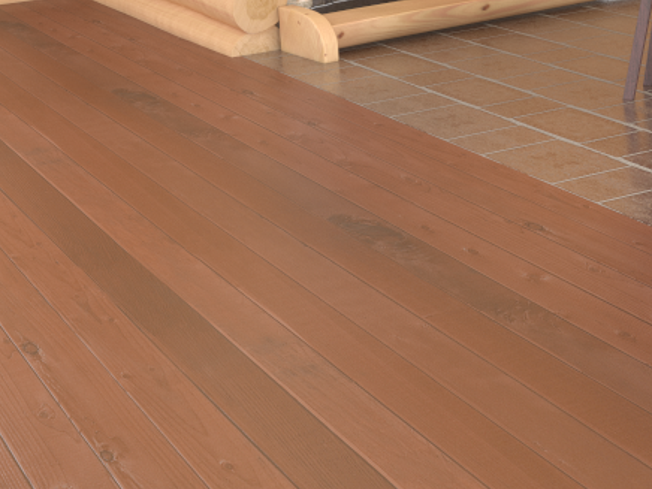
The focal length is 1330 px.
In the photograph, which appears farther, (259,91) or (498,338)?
(259,91)

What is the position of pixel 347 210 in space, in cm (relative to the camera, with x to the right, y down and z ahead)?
(9, -14, 528)

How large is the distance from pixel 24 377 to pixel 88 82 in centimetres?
392

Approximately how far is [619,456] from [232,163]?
3009 mm

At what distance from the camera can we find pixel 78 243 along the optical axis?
510 centimetres

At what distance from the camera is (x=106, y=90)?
7.45 meters

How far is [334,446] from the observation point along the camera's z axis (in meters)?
3.48

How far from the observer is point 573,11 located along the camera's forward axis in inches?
347

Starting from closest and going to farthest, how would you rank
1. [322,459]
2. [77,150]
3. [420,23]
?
1. [322,459]
2. [77,150]
3. [420,23]

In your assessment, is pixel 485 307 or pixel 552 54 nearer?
pixel 485 307

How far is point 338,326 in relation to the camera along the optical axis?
4215 mm

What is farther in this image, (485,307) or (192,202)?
(192,202)

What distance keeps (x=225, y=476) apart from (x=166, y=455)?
20 centimetres

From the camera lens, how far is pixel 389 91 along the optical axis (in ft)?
23.1

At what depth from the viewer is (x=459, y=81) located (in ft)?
23.5

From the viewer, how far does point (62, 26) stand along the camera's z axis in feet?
30.7

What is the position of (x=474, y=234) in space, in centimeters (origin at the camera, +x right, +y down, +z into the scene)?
(55, -4, 494)

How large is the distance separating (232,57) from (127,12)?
6.12 feet

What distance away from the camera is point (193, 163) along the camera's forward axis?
6006 mm

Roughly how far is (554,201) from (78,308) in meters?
1.94

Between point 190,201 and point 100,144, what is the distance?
1.09m

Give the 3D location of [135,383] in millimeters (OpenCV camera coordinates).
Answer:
(-564, 411, 3907)

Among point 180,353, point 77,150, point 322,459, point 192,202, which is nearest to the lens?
point 322,459
